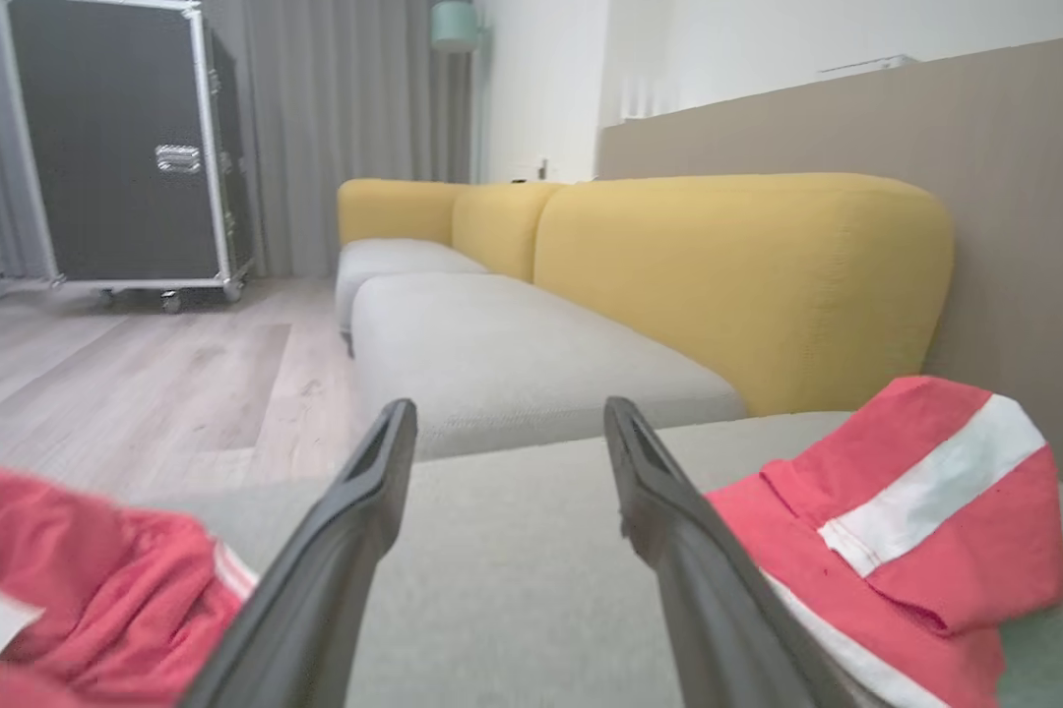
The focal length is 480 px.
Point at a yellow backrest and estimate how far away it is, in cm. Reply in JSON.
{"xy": [776, 271], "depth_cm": 77.2}
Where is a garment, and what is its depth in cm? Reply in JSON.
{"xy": [115, 586], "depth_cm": 23.8}
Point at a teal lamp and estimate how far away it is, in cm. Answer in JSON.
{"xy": [456, 28], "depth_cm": 267.3}
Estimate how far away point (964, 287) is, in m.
0.783
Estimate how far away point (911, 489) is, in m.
0.295
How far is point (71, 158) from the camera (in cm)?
188.3
